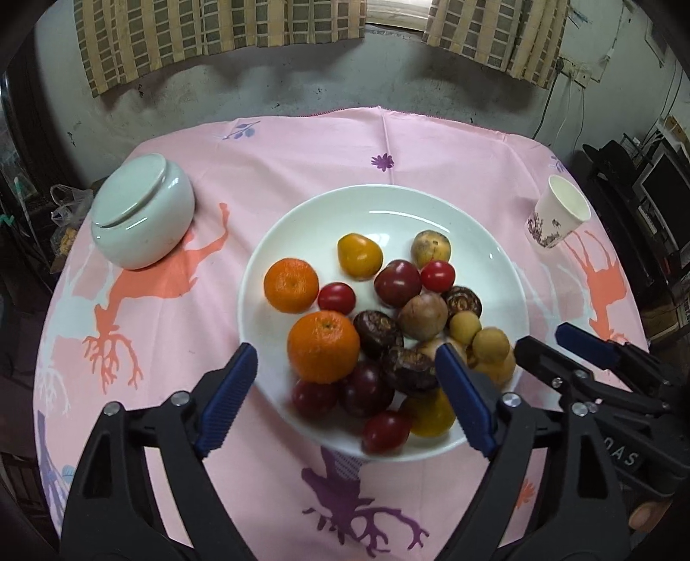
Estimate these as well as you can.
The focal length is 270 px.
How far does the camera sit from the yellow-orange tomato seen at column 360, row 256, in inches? Approximately 8.7 inches.
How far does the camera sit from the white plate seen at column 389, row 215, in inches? Approximately 10.7 inches.
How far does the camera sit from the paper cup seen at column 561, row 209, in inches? Approximately 8.5 inches.
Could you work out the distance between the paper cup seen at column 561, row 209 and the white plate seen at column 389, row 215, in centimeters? Straight line: 20.4 centimeters.
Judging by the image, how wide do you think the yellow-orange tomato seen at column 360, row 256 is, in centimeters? 4.1 centimeters
